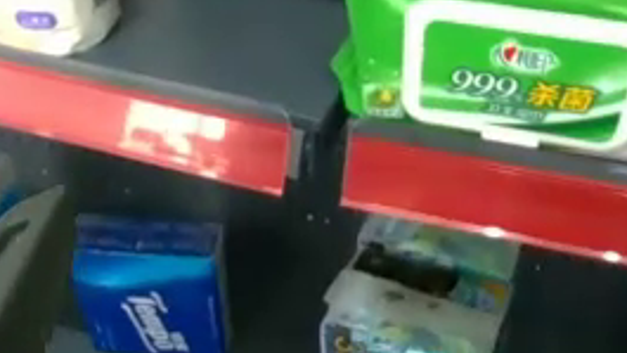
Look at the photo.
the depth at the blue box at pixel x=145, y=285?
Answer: About 72.6 cm from the camera.
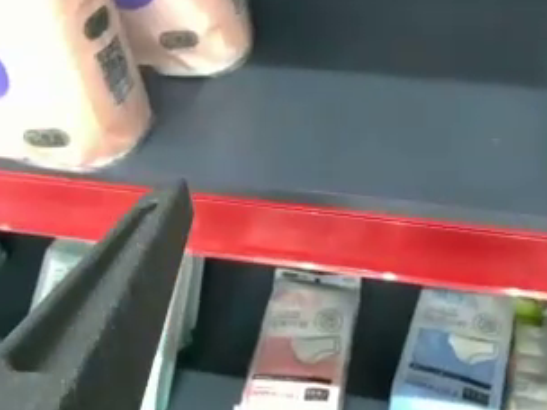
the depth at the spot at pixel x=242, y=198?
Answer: About 35.6 cm from the camera.
